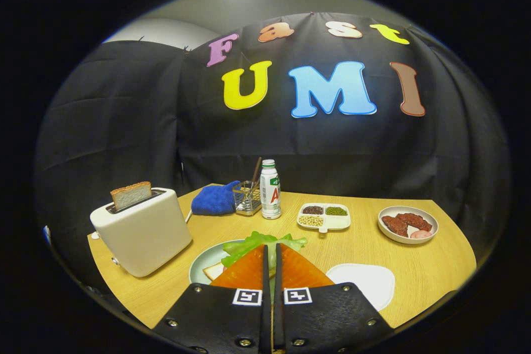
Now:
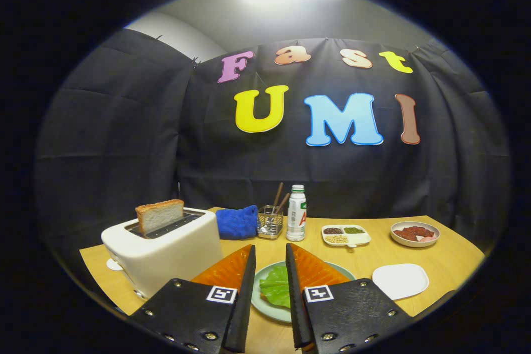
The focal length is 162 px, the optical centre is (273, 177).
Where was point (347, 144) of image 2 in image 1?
[335, 114]
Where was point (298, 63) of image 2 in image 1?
[281, 38]
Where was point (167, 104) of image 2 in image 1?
[162, 93]
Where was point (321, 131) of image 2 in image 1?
[306, 101]
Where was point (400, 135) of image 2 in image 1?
[399, 105]
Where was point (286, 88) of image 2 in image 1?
[269, 63]
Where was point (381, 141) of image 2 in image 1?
[374, 110]
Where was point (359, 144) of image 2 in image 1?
[348, 113]
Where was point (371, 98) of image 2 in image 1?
[360, 65]
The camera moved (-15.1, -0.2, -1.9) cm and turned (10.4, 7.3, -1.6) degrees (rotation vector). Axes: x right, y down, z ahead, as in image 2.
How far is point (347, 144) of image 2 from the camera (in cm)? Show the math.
Same point in image 1: (335, 114)
Lens distortion: too large to triangulate
Estimated depth ≈ 64.6 cm
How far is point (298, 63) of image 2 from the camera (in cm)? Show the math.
Same point in image 1: (281, 38)
Lens distortion: too large to triangulate
Estimated depth ≈ 68.1 cm
